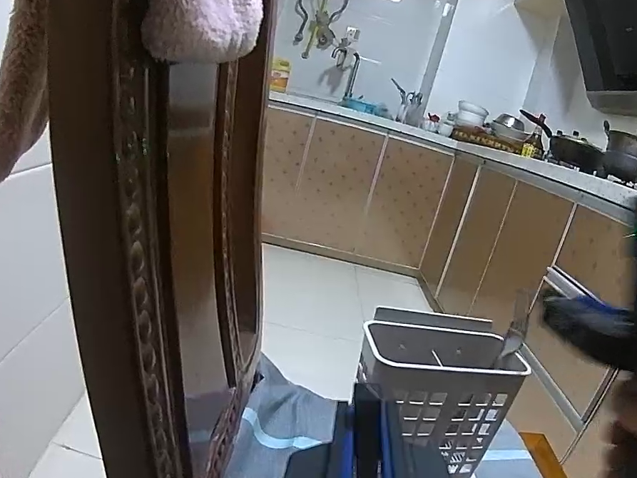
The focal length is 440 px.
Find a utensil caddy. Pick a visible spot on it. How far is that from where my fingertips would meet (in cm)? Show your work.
Where the fingertips would meet: at (363, 419), depth ≈ 13.1 cm
Utensil caddy: at (441, 387), depth ≈ 35.0 cm
Forward = object depth - fingertip depth = 35.0 - 13.1 = 21.9 cm
Right of the fingertips ≈ 6.3 cm
Down from the fingertips ≈ 3.2 cm
Total distance = √(forward² + right² + down²) = √(21.9² + 6.3² + 3.2²) = 23.0 cm
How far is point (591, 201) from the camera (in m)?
1.025
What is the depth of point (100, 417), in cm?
15.8
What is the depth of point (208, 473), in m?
0.258
